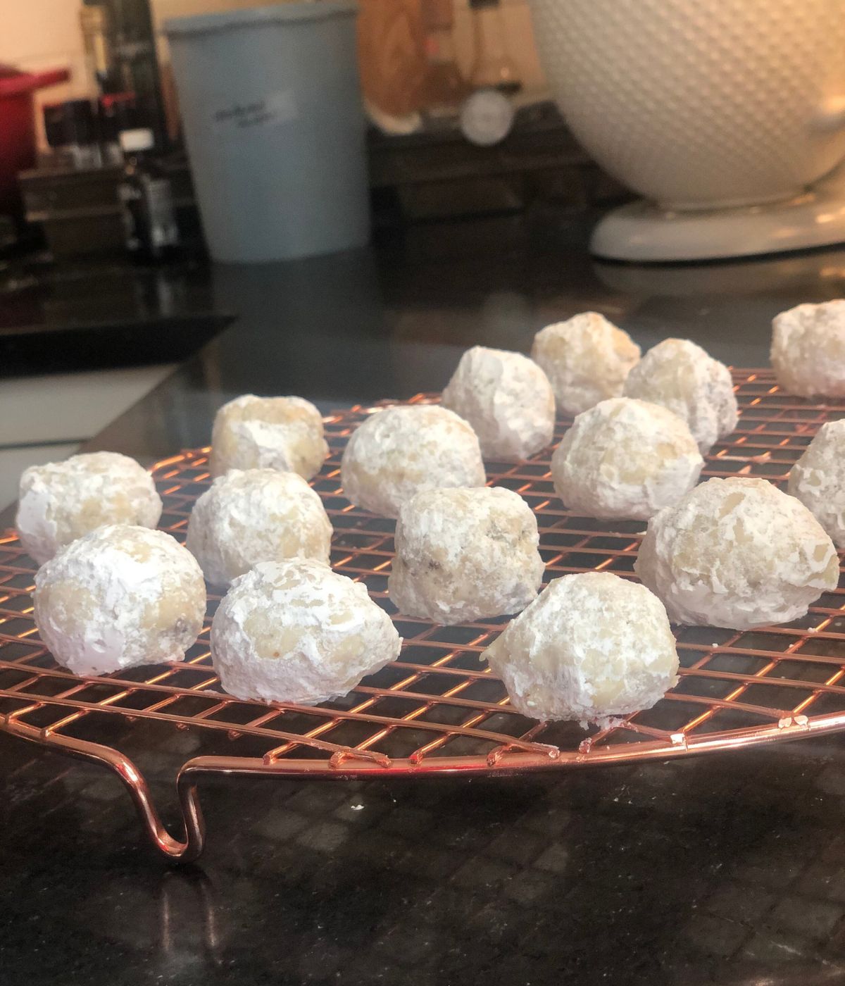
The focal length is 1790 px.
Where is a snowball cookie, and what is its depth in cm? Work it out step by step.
Position in the image: (736, 555)
Opposite edges: (638, 555), (837, 559)
Size in pixels = sqrt((837 - 638)^2 + (559 - 555)^2) = 199 px
Real size: about 4.1 cm
Depth = focal length * real size / size in pixels = 1790 * 4.1 / 199 = 36.9 cm
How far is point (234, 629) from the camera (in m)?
0.35
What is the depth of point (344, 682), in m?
0.35
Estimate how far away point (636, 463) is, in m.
0.41
